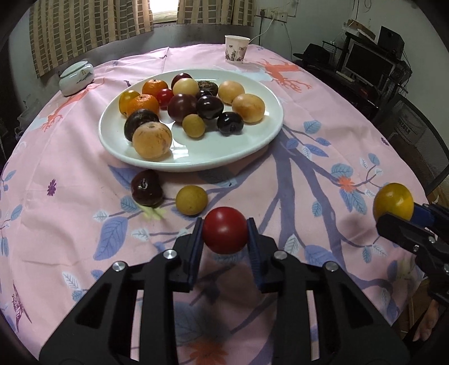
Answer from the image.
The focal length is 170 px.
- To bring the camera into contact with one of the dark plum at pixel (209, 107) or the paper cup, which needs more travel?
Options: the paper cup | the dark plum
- the paper cup
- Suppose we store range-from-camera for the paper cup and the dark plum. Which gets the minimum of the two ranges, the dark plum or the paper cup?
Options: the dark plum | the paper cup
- the dark plum
